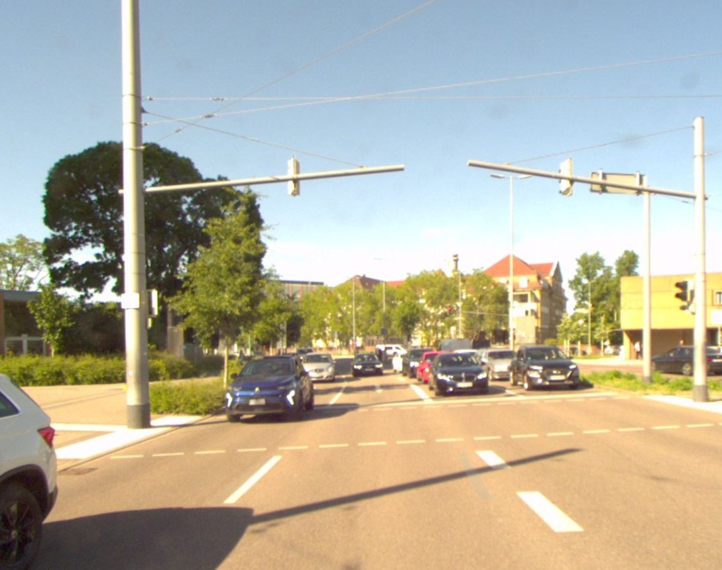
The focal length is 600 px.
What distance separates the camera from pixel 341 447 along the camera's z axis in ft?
36.0

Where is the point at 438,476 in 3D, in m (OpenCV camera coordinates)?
(1.08, 2.64, 7.98)

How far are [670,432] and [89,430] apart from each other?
1245 centimetres

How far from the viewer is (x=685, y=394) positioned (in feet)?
59.1

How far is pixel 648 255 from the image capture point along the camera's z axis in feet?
70.6

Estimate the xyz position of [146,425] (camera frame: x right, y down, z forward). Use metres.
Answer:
(-4.80, 3.20, 13.45)

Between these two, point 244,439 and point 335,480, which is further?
point 244,439

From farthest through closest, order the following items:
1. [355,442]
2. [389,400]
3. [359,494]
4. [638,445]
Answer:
[389,400] → [355,442] → [638,445] → [359,494]

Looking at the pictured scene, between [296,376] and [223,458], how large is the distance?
4985 millimetres

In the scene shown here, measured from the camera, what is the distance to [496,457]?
9275 mm

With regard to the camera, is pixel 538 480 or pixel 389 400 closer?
pixel 538 480

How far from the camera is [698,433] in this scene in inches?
422

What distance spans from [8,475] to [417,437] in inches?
333

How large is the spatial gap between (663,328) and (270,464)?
50.9 meters

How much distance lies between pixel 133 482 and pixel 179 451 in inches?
101

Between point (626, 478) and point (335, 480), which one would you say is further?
point (335, 480)

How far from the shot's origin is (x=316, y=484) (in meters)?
7.84

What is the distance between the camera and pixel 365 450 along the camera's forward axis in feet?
34.2

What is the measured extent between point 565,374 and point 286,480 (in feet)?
46.6

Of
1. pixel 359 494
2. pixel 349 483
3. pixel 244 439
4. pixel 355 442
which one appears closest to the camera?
pixel 359 494

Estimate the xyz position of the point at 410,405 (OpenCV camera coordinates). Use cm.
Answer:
(157, 369, 1801)

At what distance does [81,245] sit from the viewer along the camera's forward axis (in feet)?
195

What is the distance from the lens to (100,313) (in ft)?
197
